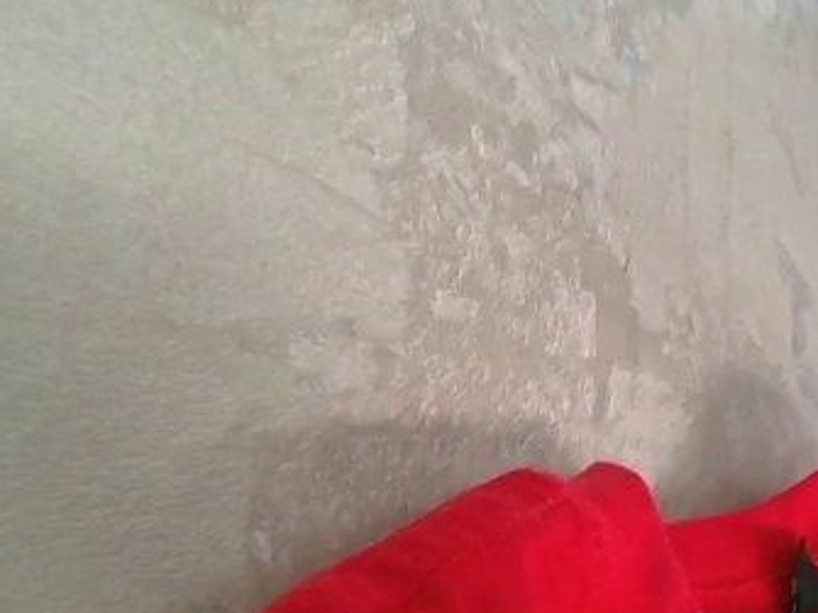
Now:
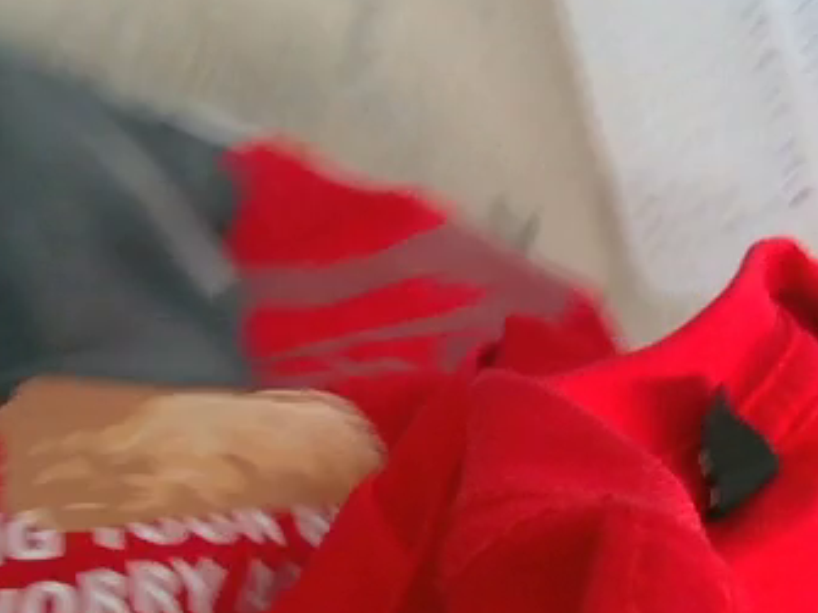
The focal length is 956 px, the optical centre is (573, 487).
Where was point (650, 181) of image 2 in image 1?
out of view
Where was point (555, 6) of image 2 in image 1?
out of view
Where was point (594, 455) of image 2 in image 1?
moved
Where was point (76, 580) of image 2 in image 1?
out of view
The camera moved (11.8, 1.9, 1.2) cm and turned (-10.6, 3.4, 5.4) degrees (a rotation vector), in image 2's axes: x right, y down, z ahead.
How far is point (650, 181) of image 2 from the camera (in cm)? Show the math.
Same point in image 1: out of view, so can't triangulate
Estimated depth ≈ 42.2 cm
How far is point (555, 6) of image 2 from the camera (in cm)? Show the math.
Same point in image 1: out of view, so can't triangulate
Estimated depth ≈ 41.8 cm
